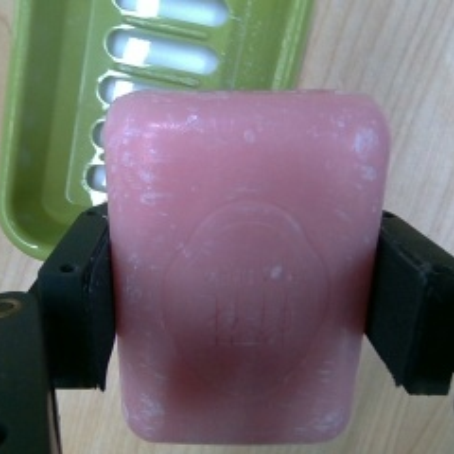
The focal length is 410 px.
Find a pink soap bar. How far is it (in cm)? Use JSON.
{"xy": [246, 171], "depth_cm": 6.6}
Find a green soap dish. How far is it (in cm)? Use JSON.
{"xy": [99, 50], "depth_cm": 15.5}
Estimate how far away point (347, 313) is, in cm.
7.6
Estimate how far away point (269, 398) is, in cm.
8.1
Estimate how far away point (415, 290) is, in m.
0.068
